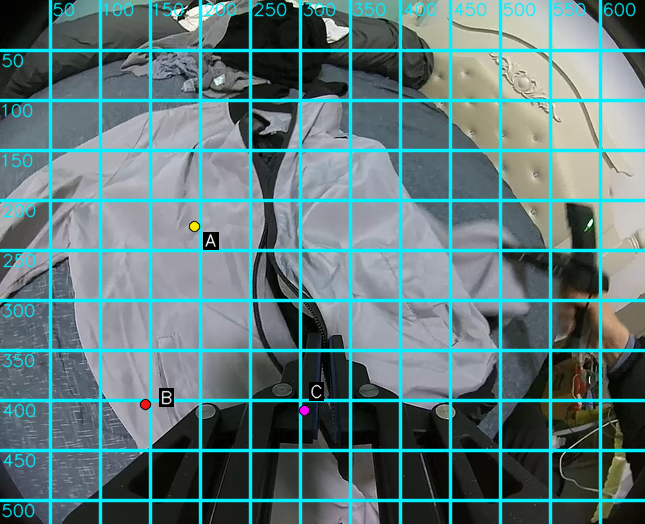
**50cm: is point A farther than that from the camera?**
no

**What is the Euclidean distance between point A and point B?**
16.0cm

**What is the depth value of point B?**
13.0cm

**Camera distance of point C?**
6.8cm

